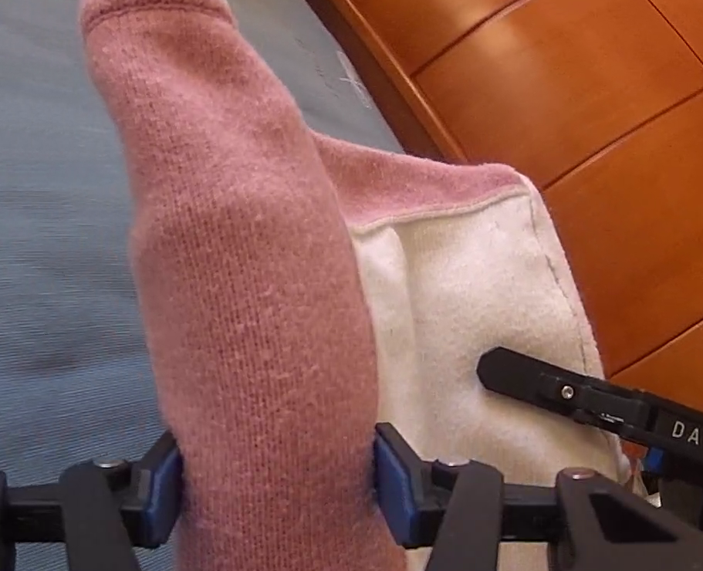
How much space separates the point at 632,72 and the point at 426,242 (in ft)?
2.239

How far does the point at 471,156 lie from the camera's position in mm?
797

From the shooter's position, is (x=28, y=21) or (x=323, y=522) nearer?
(x=323, y=522)

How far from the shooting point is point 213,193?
12.3 centimetres

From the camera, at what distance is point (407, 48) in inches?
33.28

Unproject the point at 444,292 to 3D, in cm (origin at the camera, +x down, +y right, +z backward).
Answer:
(0.3, 3.7, -22.6)

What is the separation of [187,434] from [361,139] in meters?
0.630

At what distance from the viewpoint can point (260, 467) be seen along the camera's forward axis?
0.115 metres

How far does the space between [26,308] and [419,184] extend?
18.2 centimetres

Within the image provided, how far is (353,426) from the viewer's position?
0.419 feet

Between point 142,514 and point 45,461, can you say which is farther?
point 45,461

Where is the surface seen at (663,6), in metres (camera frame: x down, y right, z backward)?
(-0.424, 0.490, -0.713)

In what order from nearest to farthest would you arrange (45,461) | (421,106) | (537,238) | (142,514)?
(142,514) < (45,461) < (537,238) < (421,106)

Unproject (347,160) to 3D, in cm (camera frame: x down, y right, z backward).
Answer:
(-4.3, -0.1, -19.7)

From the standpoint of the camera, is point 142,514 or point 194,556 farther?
point 194,556

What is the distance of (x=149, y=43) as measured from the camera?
0.428 ft

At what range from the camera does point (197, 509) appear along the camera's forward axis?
4.47 inches

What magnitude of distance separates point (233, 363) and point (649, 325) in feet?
2.289

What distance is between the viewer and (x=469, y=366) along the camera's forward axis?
22.4 cm

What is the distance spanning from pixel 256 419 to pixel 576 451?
159 millimetres

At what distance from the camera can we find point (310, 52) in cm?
76.3

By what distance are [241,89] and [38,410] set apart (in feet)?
0.532

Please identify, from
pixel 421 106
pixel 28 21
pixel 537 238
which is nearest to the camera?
pixel 537 238
